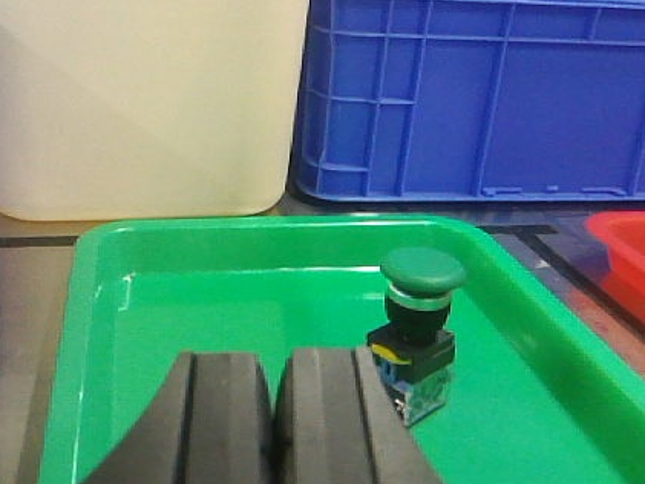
Question: Need depth of the point at <336, 250> from the camera. Answer in meters.
Answer: around 0.492m

Question: Give me the range from the camera to the point at <81, 178>. Answer in meters.
Answer: around 0.507m

Question: Taking depth into account, what's the distance between the point at <538, 11> and the point at <336, 250> in meters?
Answer: around 0.242m

Question: Give me the depth of the point at <363, 449>. Answer in meters.
Answer: around 0.088m

Question: Now determine: the point at <472, 80> or the point at <52, 438>, which is farther from the camera?
Answer: the point at <472, 80>

Question: How far into the scene is the point at <538, 11>, counting from the camera in meters?
Answer: around 0.564m

